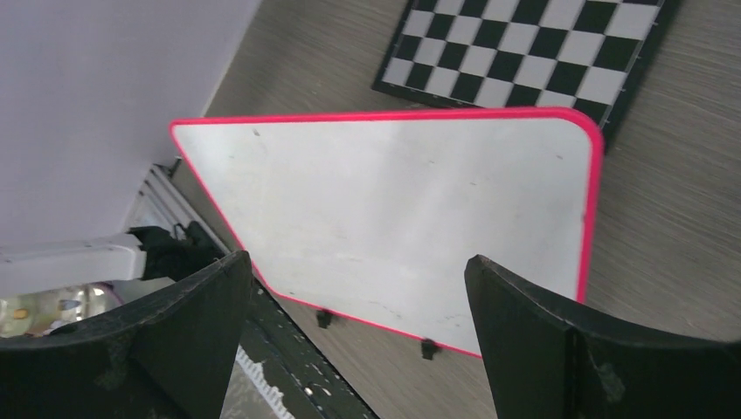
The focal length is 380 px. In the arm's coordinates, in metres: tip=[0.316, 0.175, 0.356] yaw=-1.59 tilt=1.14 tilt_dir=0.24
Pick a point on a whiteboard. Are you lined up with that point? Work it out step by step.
Whiteboard: pixel (363, 198)
Where the gripper would land if lowered straight down: (506, 280)
Offset right in the picture ~ -0.086 m
Offset up in the picture ~ 0.069 m
Picture right, in the arm's axes = (cos(yaw), sin(yaw)) = (cos(-1.59), sin(-1.59)) = (-0.019, -1.000)
Picture up, in the arm's axes = (-sin(yaw), cos(yaw)) = (1.000, -0.019)
Move = offset right * picture right + offset up * picture up = -0.086 * (-0.019, -1.000) + 0.069 * (1.000, -0.019) = (0.071, 0.085) m
Goal = tip + move = (0.316, 0.175) + (0.071, 0.085) = (0.387, 0.260) m
Length of the move = sqrt(0.071**2 + 0.085**2) = 0.111 m
Lined up (within 0.02 m)? 0.111 >= 0.02, so no
